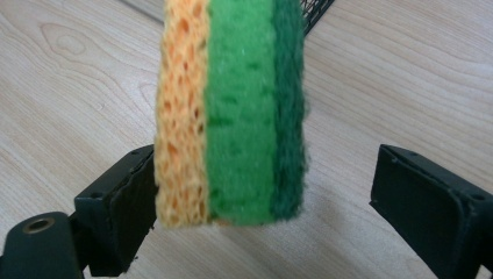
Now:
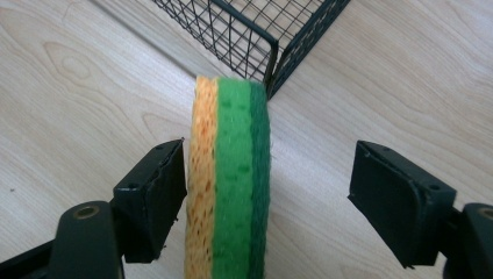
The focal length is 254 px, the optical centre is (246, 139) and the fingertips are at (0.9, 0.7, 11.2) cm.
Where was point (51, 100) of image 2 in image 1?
[41, 77]
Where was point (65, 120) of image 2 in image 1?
[53, 96]
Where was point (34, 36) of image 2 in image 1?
[32, 19]
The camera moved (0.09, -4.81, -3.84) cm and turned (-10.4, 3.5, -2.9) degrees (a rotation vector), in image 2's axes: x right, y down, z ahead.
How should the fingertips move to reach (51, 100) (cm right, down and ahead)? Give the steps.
Match in image 1: (41, 77)
Lens distortion: small
With the camera's turn undone = (41, 77) rotated by (10.4, -3.5, 2.9) degrees = (3, 8)
Parallax in y = 8 - 100 = -92 px
Pixels from centre = 8 - 139 = -131 px
Depth = (focal length * move down - pixels from centre * move ahead) / parallax = (254 * (-4.81) - (-131) * (-3.84)) / (-92) = (-1221.74 - 503.04) / (-92) = -1724.78 / (-92) = 18.7 cm
Right of the camera = (x - centre x) * depth / focal length = (51 - 246) * 18.7 / 254 = -14.4 cm
Down from the camera = (y - centre y) * depth / focal length = (100 - 139) * 18.7 / 254 = -2.9 cm
Offset = (right, down, depth) - fingertips = (-14.4, -2.9, 18.7) - (0.9, 0.7, 11.2) = (-15.3, -3.6, 7.5) cm
If I closed now, would that point be between the fingertips? no
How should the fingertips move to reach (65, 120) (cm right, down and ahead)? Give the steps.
Match in image 1: (53, 96)
Lens distortion: small
With the camera's turn undone = (53, 96) rotated by (10.4, -3.5, 2.9) degrees = (20, 31)
Parallax in y = 31 - 120 = -89 px
Pixels from centre = 31 - 139 = -108 px
Depth = (focal length * move down - pixels from centre * move ahead) / parallax = (254 * (-4.81) - (-108) * (-3.84)) / (-89) = (-1221.74 - 414.72) / (-89) = -1636.46 / (-89) = 18.4 cm
Right of the camera = (x - centre x) * depth / focal length = (65 - 246) * 18.4 / 254 = -13.1 cm
Down from the camera = (y - centre y) * depth / focal length = (120 - 139) * 18.4 / 254 = -1.4 cm
Offset = (right, down, depth) - fingertips = (-13.1, -1.4, 18.4) - (0.9, 0.7, 11.2) = (-14.0, -2.1, 7.2) cm
If I closed now, would that point be between the fingertips? no
